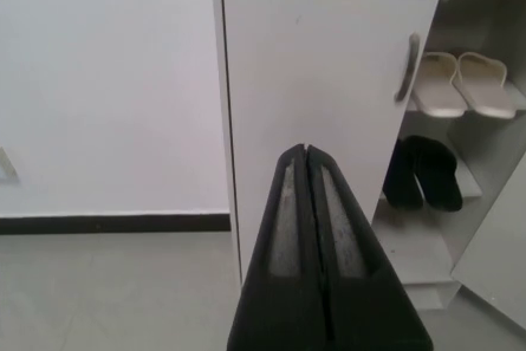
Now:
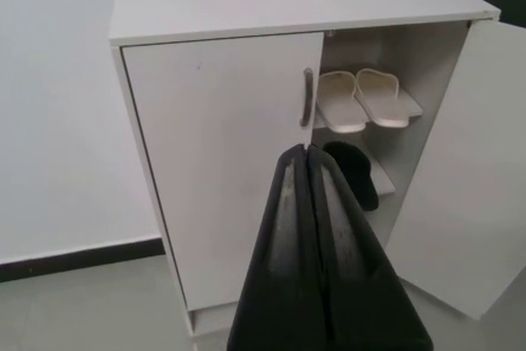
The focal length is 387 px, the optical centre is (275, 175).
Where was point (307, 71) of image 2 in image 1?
[413, 38]
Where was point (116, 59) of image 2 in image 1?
[216, 3]
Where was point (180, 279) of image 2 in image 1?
[240, 253]
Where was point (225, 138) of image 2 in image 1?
[312, 105]
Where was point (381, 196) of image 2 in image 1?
[465, 199]
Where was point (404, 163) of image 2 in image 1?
[498, 165]
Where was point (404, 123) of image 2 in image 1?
[511, 114]
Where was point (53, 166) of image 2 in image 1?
[133, 126]
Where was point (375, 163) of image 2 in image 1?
[460, 162]
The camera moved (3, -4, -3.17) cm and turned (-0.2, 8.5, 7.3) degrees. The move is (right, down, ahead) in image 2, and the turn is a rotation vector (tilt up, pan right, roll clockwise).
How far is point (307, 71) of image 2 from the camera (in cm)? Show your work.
In image 1: (413, 38)
Lens distortion: small
Without the rotation = (413, 38) rotated by (0.2, -8.5, -7.3) degrees = (334, 29)
Disparity in y = 29 - 71 = -42 px
Pixels from centre = 29 - 175 = -146 px
Depth = (focal length * move down - pixels from centre * move ahead) / disparity = (387 * (-4) - (-146) * (-3.17)) / (-42) = (-1548 - 462.82) / (-42) = -2010.82 / (-42) = 47.9 cm
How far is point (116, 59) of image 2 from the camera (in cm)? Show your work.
In image 1: (216, 3)
Lens distortion: small
Without the rotation = (216, 3) rotated by (0.2, -8.5, -7.3) degrees = (133, 8)
Disparity in y = 8 - 59 = -51 px
Pixels from centre = 8 - 175 = -167 px
Depth = (focal length * move down - pixels from centre * move ahead) / disparity = (387 * (-4) - (-167) * (-3.17)) / (-51) = (-1548 - 529.39) / (-51) = -2077.39 / (-51) = 40.7 cm
